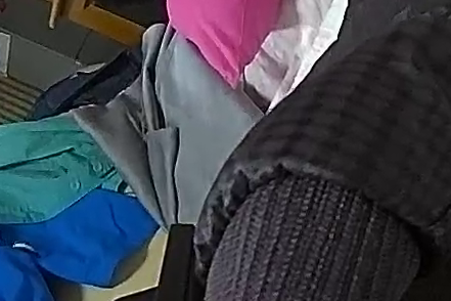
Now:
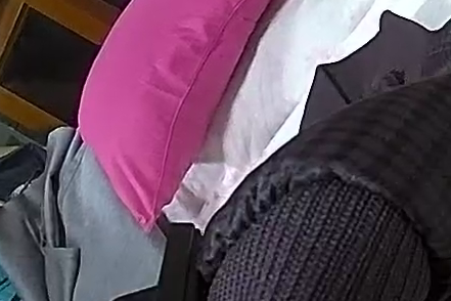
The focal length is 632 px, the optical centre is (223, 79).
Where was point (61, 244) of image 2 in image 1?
[161, 126]
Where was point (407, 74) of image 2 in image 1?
out of view
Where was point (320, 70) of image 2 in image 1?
out of view
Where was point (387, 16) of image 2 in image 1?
out of view
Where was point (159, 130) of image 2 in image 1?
out of view
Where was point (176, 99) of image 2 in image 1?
out of view
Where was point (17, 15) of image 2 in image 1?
out of view
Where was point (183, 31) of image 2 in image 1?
out of view
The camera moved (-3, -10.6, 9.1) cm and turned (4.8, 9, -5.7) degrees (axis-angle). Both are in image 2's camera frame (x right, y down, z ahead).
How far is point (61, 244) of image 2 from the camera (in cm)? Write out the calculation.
Match in image 1: (161, 126)
Lens distortion: too large to triangulate
Depth by eye ≈ 97.0 cm
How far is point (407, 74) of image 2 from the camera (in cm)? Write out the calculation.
Match in image 1: out of view, so can't triangulate
Depth by eye ≈ 47.4 cm
